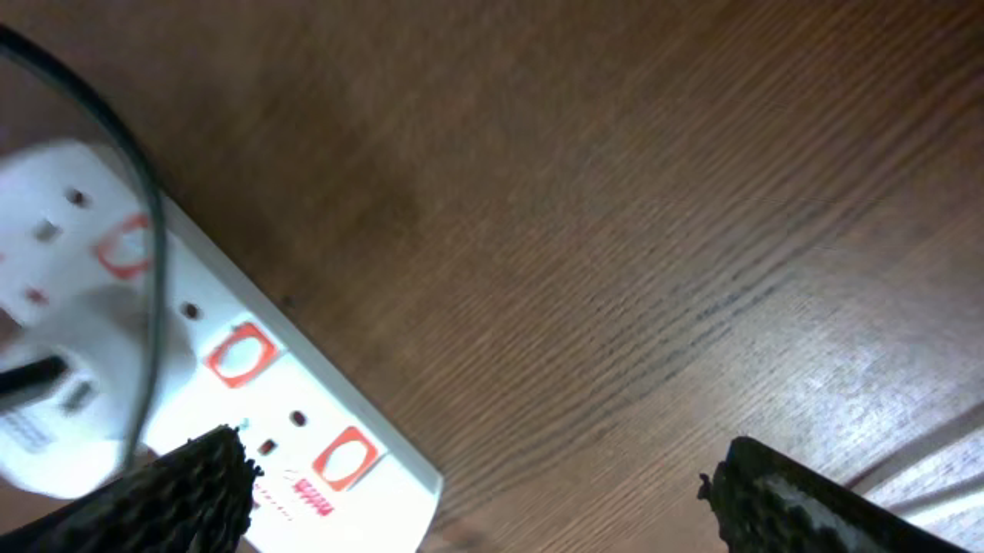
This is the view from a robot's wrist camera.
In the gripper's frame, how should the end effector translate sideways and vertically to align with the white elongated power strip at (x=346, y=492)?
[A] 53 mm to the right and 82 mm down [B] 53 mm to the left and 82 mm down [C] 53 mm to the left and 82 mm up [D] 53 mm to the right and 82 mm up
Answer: [B] 53 mm to the left and 82 mm down
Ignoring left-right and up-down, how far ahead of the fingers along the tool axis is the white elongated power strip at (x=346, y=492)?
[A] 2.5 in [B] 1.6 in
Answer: [A] 2.5 in
